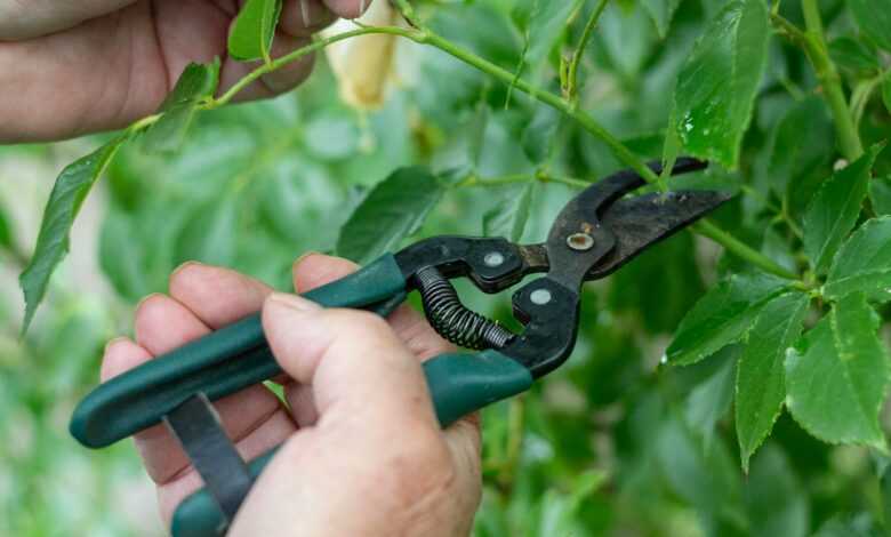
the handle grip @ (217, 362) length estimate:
9.9 cm
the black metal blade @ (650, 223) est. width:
1.4 cm
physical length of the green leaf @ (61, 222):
5.9 cm
